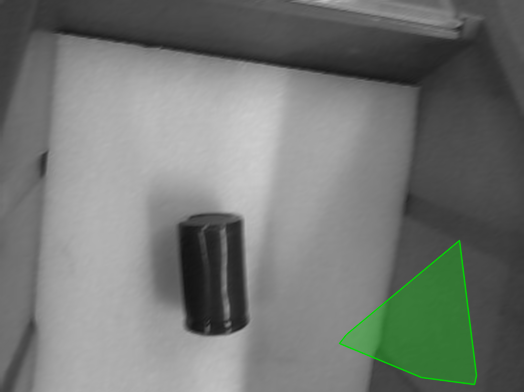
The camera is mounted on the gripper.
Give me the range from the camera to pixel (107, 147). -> Around 28.2 cm.
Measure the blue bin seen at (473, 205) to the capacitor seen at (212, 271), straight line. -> Around 11.7 cm.
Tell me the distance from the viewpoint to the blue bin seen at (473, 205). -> Around 26.6 cm.
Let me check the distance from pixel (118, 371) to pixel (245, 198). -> Around 10.7 cm.
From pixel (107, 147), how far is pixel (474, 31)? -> Around 17.4 cm.
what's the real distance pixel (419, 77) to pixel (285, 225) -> Around 10.0 cm.
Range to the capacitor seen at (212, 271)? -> Around 27.4 cm.
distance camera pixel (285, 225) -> Around 31.0 cm.
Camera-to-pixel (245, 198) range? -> Around 30.2 cm.
